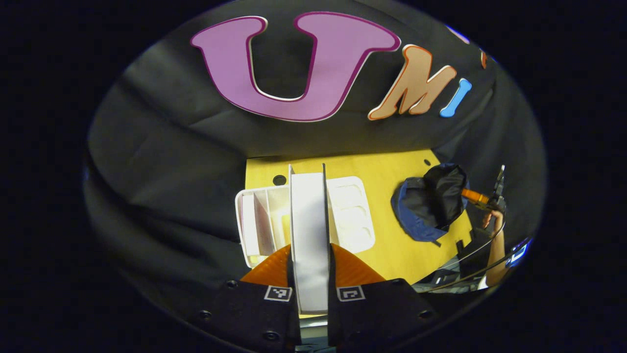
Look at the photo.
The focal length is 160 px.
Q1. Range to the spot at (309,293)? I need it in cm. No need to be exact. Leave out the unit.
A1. 10

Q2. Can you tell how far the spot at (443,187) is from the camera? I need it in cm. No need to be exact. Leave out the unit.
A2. 49

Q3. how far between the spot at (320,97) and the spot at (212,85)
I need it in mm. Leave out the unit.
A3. 222

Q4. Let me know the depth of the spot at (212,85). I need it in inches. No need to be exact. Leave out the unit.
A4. 8

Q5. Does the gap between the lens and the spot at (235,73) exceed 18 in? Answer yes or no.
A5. no

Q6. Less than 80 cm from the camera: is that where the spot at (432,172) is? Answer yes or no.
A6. yes

